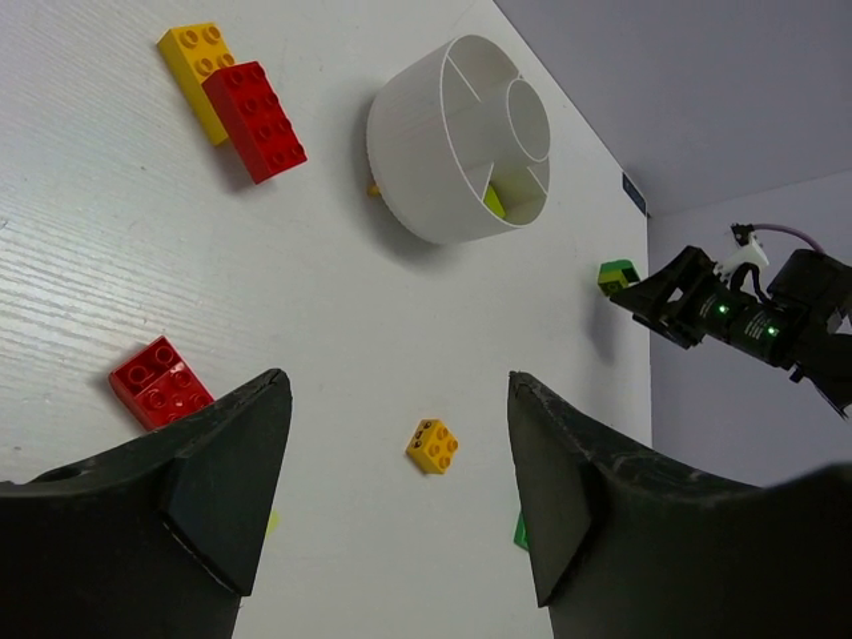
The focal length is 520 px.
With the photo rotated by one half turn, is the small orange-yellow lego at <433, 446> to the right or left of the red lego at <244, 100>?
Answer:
left
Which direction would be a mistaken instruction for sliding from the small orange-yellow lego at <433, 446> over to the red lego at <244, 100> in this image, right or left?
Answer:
right
